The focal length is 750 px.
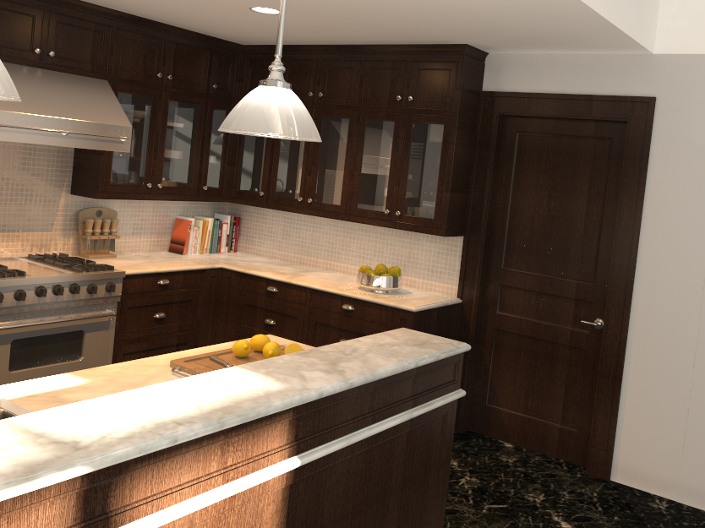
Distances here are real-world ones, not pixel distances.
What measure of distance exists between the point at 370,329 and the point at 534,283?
1122mm

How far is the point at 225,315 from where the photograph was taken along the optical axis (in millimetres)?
5621

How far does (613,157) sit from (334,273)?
2.22 metres

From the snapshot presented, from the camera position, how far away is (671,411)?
4.38 m

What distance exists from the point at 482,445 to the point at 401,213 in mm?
1619

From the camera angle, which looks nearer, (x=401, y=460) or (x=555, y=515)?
(x=401, y=460)

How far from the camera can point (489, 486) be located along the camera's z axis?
4.37 meters

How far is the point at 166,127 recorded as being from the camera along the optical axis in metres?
5.37

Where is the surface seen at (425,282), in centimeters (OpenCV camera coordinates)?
(52, 13, 530)

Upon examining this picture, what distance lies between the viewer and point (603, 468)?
461 centimetres

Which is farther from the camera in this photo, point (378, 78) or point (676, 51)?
point (378, 78)

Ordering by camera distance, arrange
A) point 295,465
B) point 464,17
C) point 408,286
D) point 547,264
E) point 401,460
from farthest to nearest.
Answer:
point 408,286 > point 547,264 > point 464,17 > point 401,460 > point 295,465

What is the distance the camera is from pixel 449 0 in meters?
3.52

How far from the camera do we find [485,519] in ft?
12.9

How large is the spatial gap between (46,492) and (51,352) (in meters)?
3.29

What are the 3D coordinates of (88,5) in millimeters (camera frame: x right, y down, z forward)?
(-1678, -1641, 4683)

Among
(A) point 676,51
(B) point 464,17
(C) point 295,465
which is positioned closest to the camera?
(C) point 295,465

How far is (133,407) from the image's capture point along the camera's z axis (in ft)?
6.28

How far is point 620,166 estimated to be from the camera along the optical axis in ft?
14.9

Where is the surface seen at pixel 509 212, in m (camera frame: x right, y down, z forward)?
(1.06, -0.35, 4.99)

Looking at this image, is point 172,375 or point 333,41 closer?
point 172,375

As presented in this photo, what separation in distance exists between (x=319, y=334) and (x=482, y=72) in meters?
2.08

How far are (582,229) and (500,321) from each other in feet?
2.77
